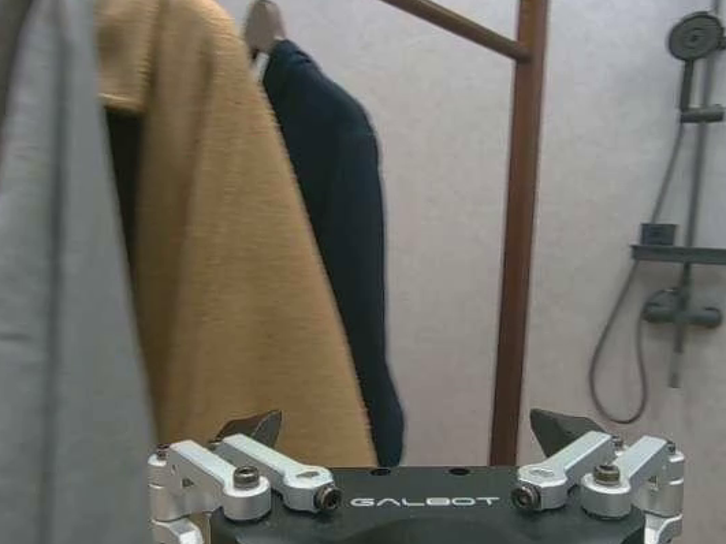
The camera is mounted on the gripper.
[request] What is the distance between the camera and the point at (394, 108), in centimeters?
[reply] 185.8 cm
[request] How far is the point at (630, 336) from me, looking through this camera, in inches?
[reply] 58.6 in
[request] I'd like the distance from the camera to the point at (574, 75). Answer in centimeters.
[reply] 156.5 cm
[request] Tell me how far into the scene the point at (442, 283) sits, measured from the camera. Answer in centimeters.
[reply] 177.4 cm
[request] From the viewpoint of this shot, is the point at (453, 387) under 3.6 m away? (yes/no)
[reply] Yes
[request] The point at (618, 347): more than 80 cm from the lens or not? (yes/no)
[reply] Yes
